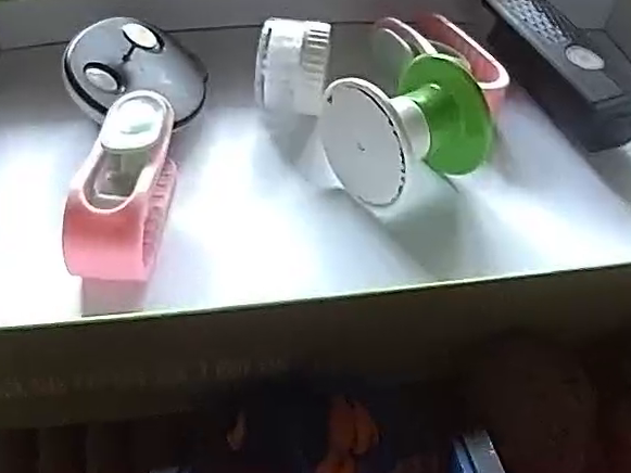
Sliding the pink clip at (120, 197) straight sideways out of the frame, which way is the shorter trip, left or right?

left

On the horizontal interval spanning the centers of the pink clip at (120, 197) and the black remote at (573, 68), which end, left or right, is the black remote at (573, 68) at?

right

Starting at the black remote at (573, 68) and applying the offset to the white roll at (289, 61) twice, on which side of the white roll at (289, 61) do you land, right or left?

left

